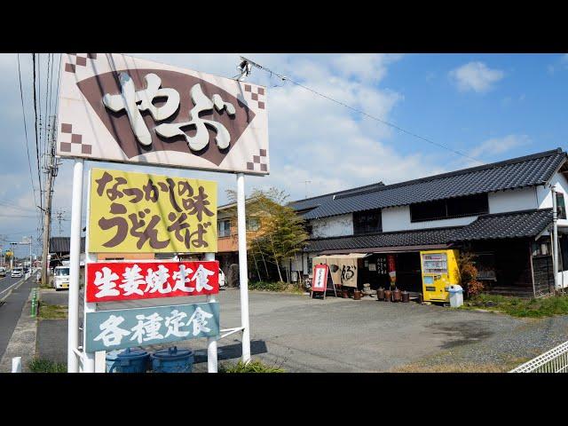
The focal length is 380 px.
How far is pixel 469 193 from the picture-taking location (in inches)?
613

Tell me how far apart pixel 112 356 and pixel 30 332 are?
6302mm

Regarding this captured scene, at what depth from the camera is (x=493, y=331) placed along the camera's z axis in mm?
9023

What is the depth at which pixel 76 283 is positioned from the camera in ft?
15.5

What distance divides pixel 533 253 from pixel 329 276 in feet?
28.8

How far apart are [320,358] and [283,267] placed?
17633 mm

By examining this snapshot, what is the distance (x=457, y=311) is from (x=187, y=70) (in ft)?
36.6

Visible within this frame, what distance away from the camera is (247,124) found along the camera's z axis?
6.25 meters

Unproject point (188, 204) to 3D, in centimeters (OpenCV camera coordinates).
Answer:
(-135, -12, 539)

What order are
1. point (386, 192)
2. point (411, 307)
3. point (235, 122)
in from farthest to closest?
point (386, 192), point (411, 307), point (235, 122)

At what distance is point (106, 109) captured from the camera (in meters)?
5.02

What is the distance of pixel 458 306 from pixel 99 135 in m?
12.5

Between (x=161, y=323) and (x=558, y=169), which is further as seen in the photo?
(x=558, y=169)

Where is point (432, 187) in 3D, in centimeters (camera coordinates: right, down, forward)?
(702, -119, 1800)

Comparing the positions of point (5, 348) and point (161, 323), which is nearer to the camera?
point (161, 323)

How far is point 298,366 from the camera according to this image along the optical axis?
20.9ft

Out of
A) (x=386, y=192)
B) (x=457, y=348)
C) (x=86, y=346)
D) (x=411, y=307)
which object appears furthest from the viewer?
(x=386, y=192)

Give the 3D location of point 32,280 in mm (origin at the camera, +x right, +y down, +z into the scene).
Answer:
(-29695, 7908, 44969)

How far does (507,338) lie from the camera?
810 centimetres

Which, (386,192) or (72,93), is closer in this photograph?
(72,93)

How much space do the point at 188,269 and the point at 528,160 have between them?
1536 cm

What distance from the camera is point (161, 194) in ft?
17.0

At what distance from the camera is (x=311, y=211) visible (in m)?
24.5
